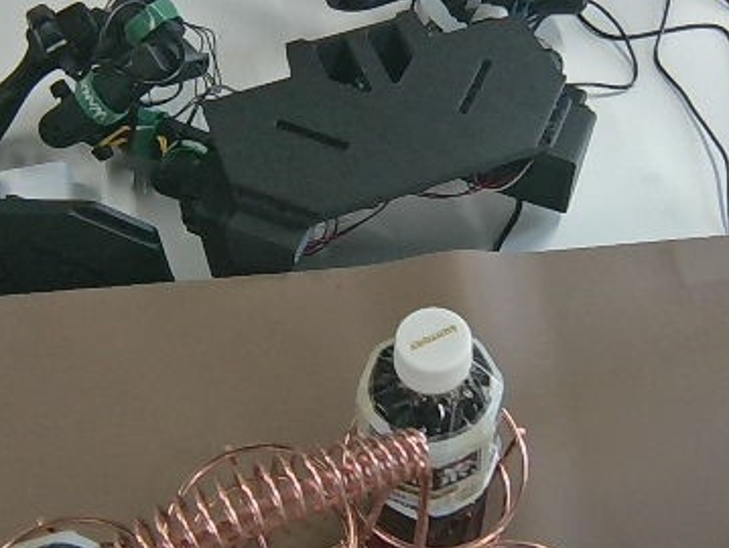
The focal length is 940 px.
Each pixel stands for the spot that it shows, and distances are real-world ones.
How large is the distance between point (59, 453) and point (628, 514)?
329 millimetres

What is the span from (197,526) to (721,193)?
0.646 metres

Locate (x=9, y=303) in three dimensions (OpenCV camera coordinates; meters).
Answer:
(-0.220, 0.018, 0.592)

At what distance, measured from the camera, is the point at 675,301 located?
604 millimetres

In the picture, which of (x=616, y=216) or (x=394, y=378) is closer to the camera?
(x=394, y=378)

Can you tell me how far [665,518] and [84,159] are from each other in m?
0.502

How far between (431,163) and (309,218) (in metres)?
0.088

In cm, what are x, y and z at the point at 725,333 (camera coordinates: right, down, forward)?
(23.0, 3.8, 59.5)

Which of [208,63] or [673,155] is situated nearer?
[208,63]

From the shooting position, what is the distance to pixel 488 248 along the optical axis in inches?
28.97

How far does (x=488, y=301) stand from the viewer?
0.599 meters

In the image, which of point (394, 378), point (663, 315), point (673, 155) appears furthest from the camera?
point (673, 155)

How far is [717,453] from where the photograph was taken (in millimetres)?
560

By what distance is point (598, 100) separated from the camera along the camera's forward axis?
31.65 inches

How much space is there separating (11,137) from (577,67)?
1.560ft

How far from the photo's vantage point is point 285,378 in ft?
1.887

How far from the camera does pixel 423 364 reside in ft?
1.161

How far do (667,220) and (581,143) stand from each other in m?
0.156

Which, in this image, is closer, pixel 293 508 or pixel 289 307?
pixel 293 508

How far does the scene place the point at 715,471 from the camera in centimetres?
55.4

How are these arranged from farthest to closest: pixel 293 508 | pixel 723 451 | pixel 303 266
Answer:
pixel 303 266, pixel 723 451, pixel 293 508

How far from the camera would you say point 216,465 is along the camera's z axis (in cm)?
55.0

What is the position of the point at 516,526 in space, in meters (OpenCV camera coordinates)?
(0.087, 0.144, 0.537)
